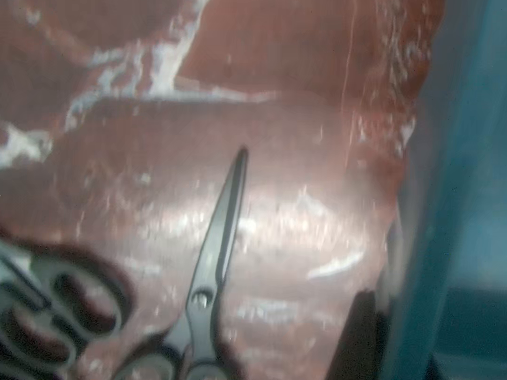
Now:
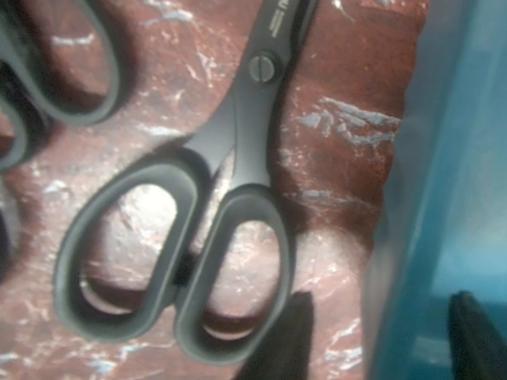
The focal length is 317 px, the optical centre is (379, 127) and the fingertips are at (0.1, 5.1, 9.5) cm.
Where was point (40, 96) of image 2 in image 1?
[80, 328]
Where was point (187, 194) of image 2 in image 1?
[165, 372]
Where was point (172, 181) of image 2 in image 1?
[156, 364]
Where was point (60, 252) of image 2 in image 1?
out of view
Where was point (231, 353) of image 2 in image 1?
out of view
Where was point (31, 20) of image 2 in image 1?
[74, 288]
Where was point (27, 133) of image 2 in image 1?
[76, 348]
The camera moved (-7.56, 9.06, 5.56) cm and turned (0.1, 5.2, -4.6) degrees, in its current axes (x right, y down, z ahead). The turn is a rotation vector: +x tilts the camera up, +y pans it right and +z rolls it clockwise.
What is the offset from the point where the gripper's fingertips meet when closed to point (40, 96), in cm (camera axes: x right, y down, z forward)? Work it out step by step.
Same point in image 1: (80, 328)
Lens distortion: small, but non-square pixels can throw off triangulation
Depth ≈ 8.8 cm
Right of the camera = (x − centre x) × depth ÷ focal length = (40 − 379) × 8.8 ÷ 317 = -9.4 cm
Down from the camera = (y − centre y) × depth ÷ focal length = (96 − 127) × 8.8 ÷ 317 = -0.9 cm
From the fingertips = (right, down, depth) − fingertips = (-9.4, -0.9, 8.8) − (0.1, 5.1, 9.5) = (-9.5, -6.0, -0.7) cm
Would the fingertips close on that exact spot? no
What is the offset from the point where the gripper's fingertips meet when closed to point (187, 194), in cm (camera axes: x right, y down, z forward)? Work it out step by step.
Same point in image 1: (165, 372)
Lens distortion: small, but non-square pixels can throw off triangulation
Depth ≈ 10.0 cm
Right of the camera = (x − centre x) × depth ÷ focal length = (187 − 379) × 10.0 ÷ 317 = -6.1 cm
Down from the camera = (y − centre y) × depth ÷ focal length = (194 − 127) × 10.0 ÷ 317 = 2.1 cm
From the fingertips = (right, down, depth) − fingertips = (-6.1, 2.1, 10.0) − (0.1, 5.1, 9.5) = (-6.2, -3.0, 0.5) cm
Would the fingertips close on that exact spot? no
